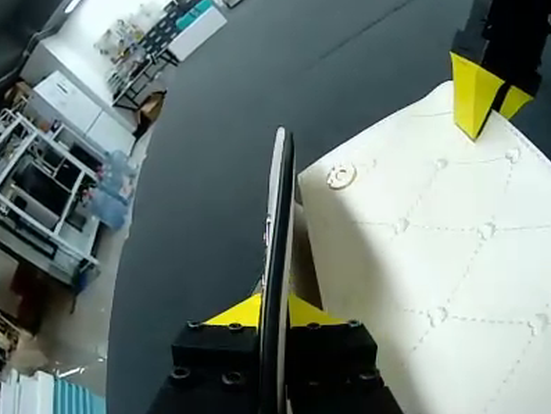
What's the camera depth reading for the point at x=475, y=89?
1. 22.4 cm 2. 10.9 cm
2
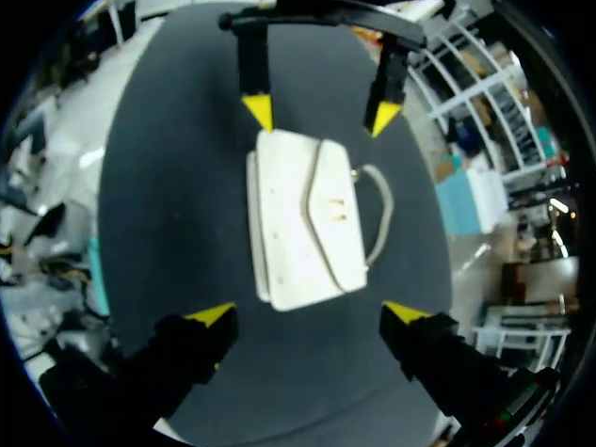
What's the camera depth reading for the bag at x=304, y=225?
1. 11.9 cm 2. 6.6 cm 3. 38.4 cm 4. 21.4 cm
4
